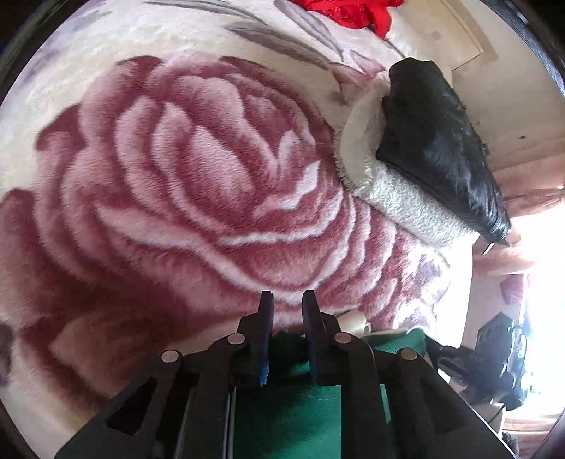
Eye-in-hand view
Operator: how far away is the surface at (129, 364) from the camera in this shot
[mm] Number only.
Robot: 112
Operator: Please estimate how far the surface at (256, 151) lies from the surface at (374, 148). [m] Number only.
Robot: 0.142
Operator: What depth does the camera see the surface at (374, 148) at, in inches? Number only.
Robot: 9.1
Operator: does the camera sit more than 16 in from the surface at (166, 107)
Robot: no
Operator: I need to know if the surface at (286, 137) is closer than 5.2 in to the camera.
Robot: no
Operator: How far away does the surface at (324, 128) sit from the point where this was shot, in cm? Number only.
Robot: 26.1
